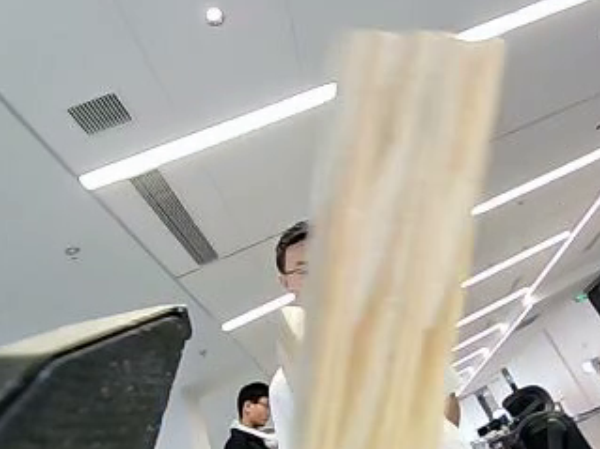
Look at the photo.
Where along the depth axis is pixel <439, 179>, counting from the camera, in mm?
123

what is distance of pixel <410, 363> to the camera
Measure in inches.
4.9

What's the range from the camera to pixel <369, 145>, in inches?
4.9

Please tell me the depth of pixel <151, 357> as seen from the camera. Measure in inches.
3.5

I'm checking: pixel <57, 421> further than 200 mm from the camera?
no

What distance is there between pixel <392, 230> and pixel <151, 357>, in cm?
5.7

